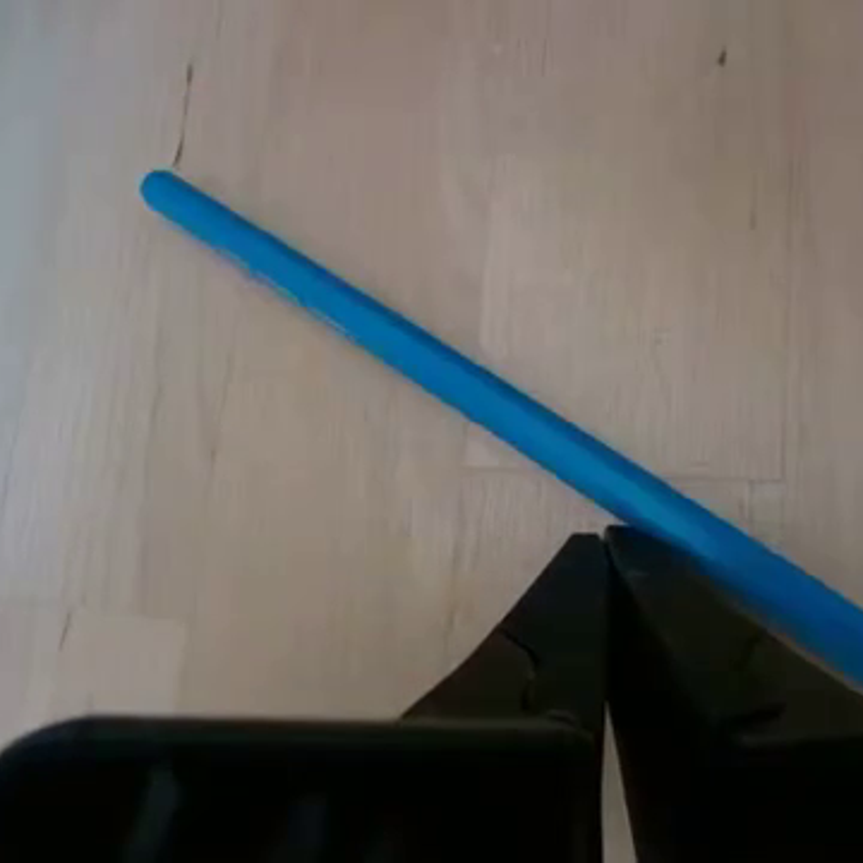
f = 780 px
Query: Is the closest approach of the TCP's axis to the blue pencil seen at 447,382 within 0.02 m? (yes/no)
Result: No
Query: Along the approach direction, how far must the gripper still advance to reach the blue pencil seen at 447,382? Use metres.
Result: About 0.012 m
